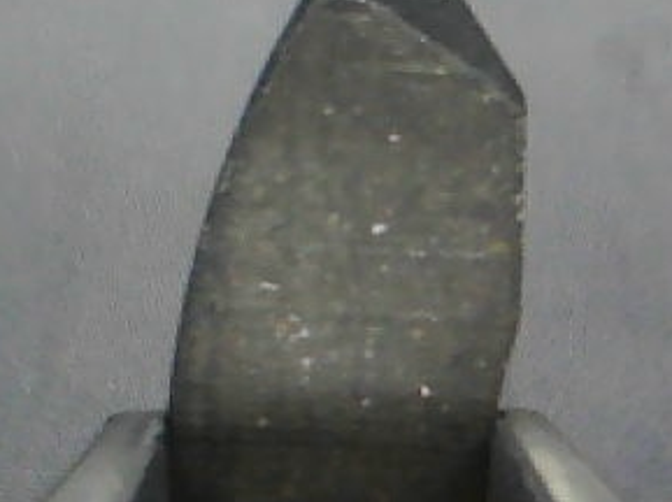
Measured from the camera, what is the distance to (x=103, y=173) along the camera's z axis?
0.445 meters

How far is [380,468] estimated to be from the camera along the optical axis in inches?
4.69

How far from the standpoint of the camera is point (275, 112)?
0.386ft

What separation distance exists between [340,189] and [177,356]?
0.024 meters

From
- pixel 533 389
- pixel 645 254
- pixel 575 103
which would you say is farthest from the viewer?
pixel 575 103

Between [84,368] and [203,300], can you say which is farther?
[84,368]

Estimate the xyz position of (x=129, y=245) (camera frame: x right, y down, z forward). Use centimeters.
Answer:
(-7.6, -0.2, 42.0)

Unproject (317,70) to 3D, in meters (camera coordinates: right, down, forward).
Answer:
(-0.002, -0.019, 0.118)

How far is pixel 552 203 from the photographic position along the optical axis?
439 millimetres

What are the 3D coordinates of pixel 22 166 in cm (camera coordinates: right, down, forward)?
(-12.2, -3.3, 44.7)

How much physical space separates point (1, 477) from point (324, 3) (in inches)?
10.79

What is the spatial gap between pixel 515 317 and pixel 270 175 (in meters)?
0.029

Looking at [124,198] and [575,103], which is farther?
[575,103]

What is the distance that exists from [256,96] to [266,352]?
0.087 feet

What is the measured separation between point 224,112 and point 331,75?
35.8 cm

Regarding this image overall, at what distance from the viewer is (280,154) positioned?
0.386 ft

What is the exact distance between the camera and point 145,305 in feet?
1.316

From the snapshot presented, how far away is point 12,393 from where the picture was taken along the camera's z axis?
0.374 m

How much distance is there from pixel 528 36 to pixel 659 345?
0.569 feet

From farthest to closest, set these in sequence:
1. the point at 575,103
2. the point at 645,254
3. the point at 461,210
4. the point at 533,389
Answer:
the point at 575,103 > the point at 645,254 > the point at 533,389 > the point at 461,210

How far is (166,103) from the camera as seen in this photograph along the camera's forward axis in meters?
0.474

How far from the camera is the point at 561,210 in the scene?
1.432 feet
